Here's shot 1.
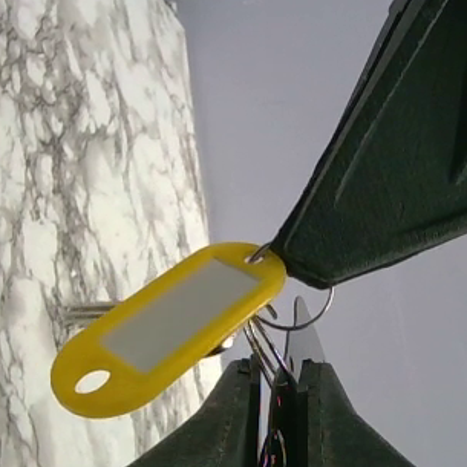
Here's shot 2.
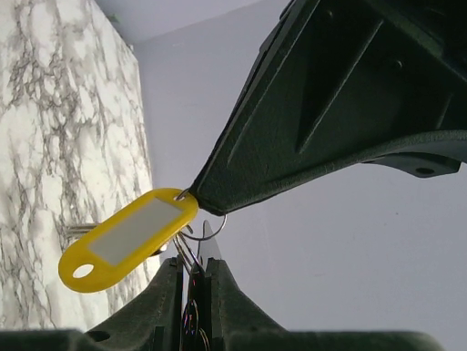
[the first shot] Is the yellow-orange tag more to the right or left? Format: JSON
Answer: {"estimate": "left"}
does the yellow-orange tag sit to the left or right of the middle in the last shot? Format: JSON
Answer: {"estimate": "left"}
